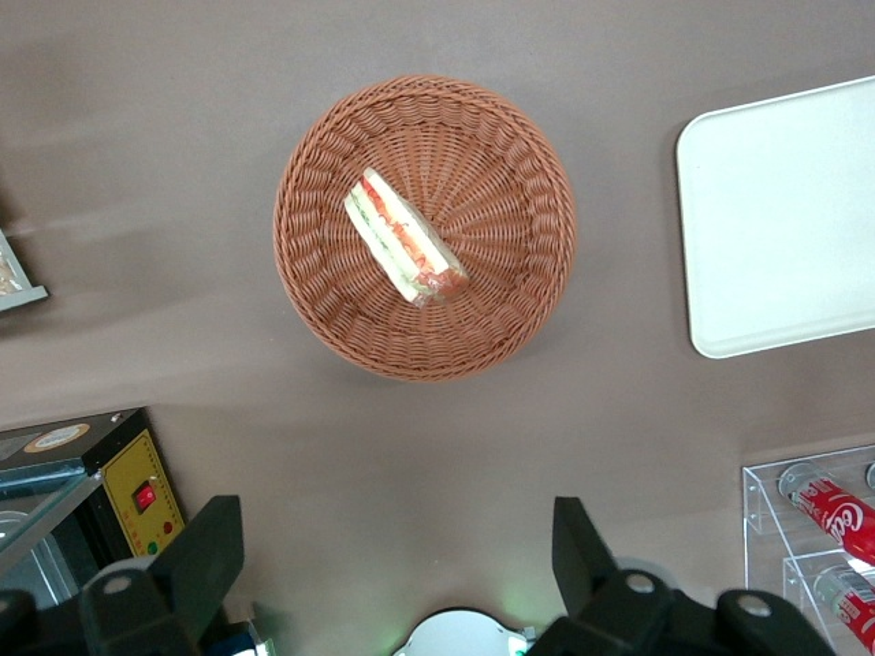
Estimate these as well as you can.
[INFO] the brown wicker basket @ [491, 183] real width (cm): 29
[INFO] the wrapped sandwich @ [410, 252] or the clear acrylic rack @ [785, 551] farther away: clear acrylic rack
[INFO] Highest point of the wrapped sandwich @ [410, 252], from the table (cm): 13
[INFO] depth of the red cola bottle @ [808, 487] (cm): 63
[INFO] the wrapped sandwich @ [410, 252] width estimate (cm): 6
